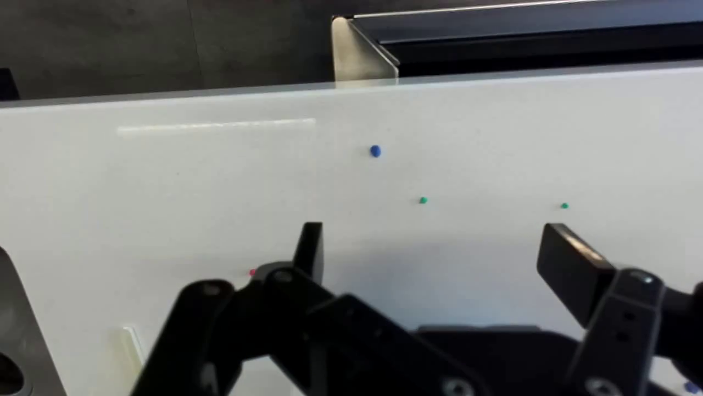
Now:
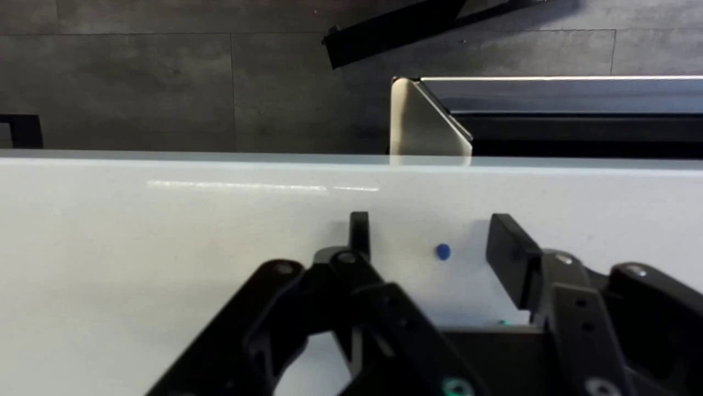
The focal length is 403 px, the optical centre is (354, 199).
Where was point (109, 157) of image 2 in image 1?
[115, 100]
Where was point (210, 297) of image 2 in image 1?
[210, 200]
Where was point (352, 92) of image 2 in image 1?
[312, 20]
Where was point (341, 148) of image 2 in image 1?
[307, 79]
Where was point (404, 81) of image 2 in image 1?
[340, 20]
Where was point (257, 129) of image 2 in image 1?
[223, 65]
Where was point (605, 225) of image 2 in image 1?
[486, 121]
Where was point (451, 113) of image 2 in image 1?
[380, 43]
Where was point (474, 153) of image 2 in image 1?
[401, 75]
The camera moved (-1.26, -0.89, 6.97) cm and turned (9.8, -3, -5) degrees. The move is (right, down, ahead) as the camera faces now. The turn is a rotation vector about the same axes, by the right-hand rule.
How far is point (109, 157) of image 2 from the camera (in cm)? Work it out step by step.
Match in image 1: (115, 100)
Lens distortion: small
With the camera's turn undone = (115, 100) rotated by (-9.8, 3, 5) degrees = (155, 154)
Parallax in x = 155 − 109 = 46 px
Pixels from centre = 155 − 354 = -199 px
Depth = (focal length × move right − pixels from centre × move ahead) ÷ parallax = (403 × (-1.26) − (-199) × 6.97) ÷ 46 = (-507.78 − (-1387.03)) ÷ 46 = 879.25 ÷ 46 = 19.1 cm
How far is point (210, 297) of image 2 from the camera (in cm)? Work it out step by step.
Match in image 1: (210, 200)
Lens distortion: small
With the camera's turn undone = (210, 200) rotated by (-9.8, 3, 5) degrees = (229, 257)
Parallax in y = 257 − 297 = -40 px
Pixels from centre = 257 − 199 = 58 px
Depth = (focal length × move down − pixels from centre × move ahead) ÷ parallax = (403 × (-0.89) − 58 × 6.97) ÷ (-40) = (-358.67 − 404.26) ÷ (-40) = -762.93 ÷ (-40) = 19.1 cm
